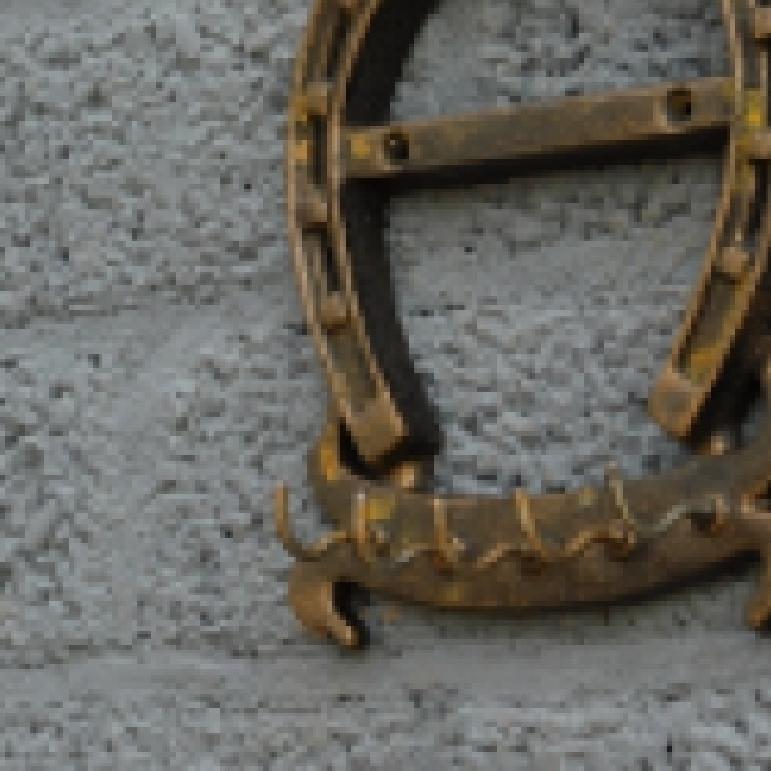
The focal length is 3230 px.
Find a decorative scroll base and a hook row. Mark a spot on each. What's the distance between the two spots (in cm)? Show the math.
Decorative scroll base: pixel (561, 530), depth ≈ 67.3 cm
Hook row: pixel (528, 552), depth ≈ 67.0 cm
Offset across the image ≈ 0.8 cm
Depth offset = 67.3 − 67.0 = 0.3 cm
Straight-line distance = √(offset across the image² + depth offset²) = √(0.8² + 0.3²) = 0.9 cm
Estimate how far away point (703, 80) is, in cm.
66.6
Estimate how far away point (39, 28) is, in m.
0.77
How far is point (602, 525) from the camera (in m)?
0.67
